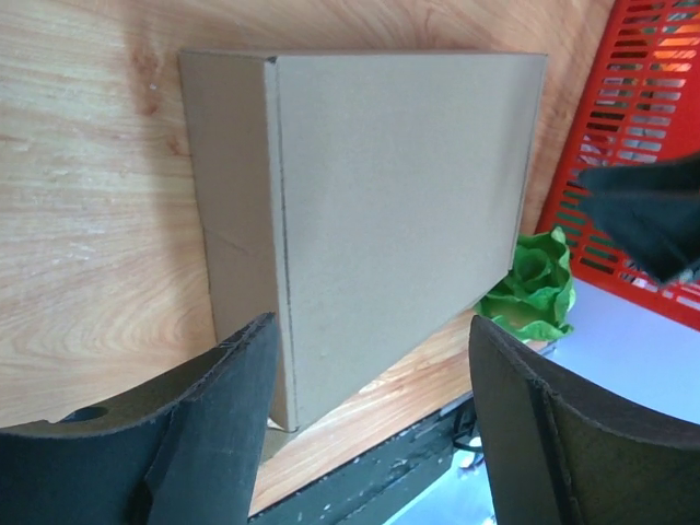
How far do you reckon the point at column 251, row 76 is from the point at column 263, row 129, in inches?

My estimate is 0.8 in.

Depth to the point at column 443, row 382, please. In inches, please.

About 21.3 in.

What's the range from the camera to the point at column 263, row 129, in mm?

I'd say 183 mm.

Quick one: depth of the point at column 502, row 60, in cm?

Roughly 29.8 cm from the viewpoint.

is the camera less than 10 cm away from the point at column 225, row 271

nope

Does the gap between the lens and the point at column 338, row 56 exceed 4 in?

yep

